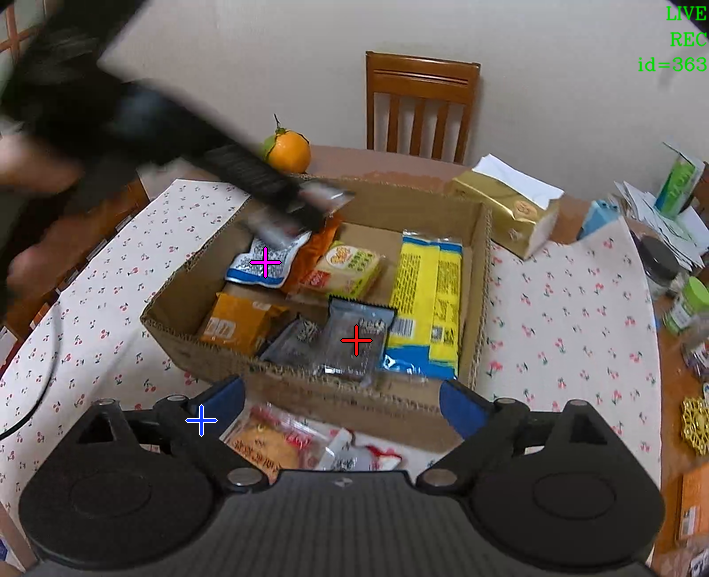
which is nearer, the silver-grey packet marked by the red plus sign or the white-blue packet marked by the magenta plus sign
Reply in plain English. When the silver-grey packet marked by the red plus sign and the white-blue packet marked by the magenta plus sign are compared by distance to the camera, the closer is the silver-grey packet.
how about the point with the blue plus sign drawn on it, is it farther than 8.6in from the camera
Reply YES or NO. NO
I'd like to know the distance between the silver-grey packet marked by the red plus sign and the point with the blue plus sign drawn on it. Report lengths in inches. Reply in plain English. The vector from the silver-grey packet marked by the red plus sign to the point with the blue plus sign drawn on it has a length of 6.8in.
